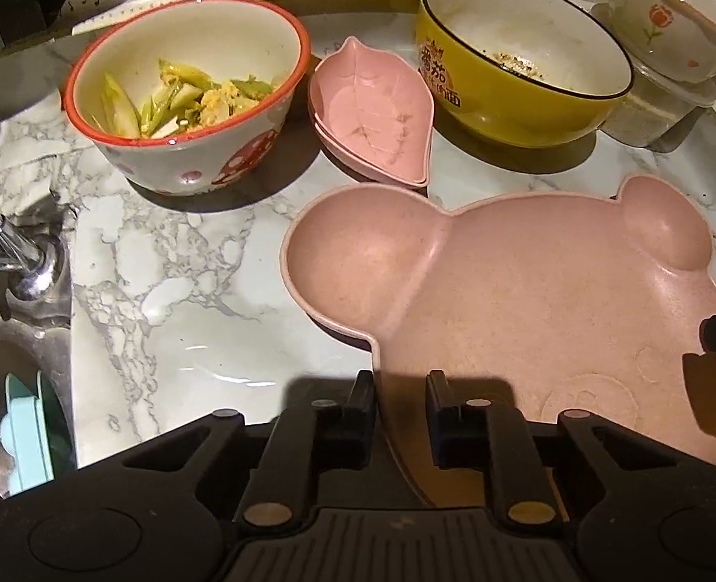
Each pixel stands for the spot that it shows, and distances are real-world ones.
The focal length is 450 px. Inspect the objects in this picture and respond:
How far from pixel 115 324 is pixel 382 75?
198 millimetres

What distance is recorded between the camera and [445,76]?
0.207 meters

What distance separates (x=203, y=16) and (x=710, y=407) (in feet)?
1.120

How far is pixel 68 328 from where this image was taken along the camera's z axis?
0.206 meters

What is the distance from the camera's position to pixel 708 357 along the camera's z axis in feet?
0.592

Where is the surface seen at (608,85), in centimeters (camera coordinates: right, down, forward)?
(14.8, -12.3, 21.9)

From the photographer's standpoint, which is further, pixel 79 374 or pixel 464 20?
pixel 464 20

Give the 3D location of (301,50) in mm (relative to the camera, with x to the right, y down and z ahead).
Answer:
(-28, -110, 185)

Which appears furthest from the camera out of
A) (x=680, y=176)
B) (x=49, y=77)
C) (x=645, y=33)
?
(x=680, y=176)

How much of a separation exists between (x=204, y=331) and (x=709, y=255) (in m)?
0.266

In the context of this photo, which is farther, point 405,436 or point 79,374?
point 79,374

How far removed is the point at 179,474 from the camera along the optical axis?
2.73 inches

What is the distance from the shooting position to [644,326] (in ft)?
0.661

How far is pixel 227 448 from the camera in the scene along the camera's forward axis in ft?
0.272

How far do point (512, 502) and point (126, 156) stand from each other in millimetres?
181

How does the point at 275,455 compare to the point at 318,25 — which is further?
the point at 318,25

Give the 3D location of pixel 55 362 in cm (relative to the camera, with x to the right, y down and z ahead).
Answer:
(-16.3, 3.9, 19.9)

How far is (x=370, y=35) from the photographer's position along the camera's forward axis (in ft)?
0.855

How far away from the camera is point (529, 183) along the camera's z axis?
0.823 ft

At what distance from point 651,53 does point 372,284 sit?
0.759 ft

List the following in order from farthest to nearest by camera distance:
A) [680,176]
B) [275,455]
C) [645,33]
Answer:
[680,176], [645,33], [275,455]

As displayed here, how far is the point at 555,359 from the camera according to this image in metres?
0.196
